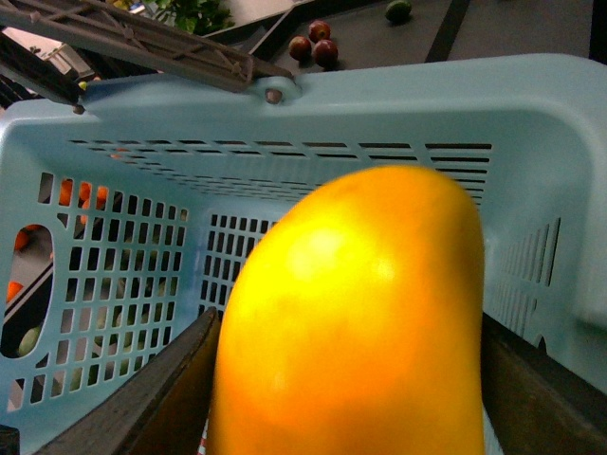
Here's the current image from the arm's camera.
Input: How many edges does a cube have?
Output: A cube has 12 edges.
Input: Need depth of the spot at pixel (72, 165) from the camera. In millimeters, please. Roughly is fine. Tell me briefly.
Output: About 290mm from the camera.
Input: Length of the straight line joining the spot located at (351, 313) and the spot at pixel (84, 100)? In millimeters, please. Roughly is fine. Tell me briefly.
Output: Roughly 208mm.
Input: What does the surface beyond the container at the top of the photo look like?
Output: It is a dark, flat surface with a few round, fruit-like items resting on it.
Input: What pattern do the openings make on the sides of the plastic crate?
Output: The openings form a grid of rows of narrow slots with rounded ends.
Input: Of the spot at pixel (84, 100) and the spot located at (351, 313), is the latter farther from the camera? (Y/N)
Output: N
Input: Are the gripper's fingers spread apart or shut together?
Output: The fingers are spread apart, with a rounded object between them.
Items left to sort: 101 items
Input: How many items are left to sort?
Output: There are 101 items left to sort.
